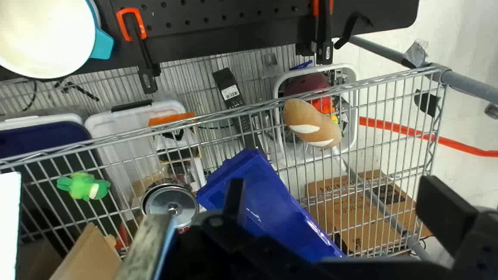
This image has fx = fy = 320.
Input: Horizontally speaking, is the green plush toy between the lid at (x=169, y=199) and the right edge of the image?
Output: No
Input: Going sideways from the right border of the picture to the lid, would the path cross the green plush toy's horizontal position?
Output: No
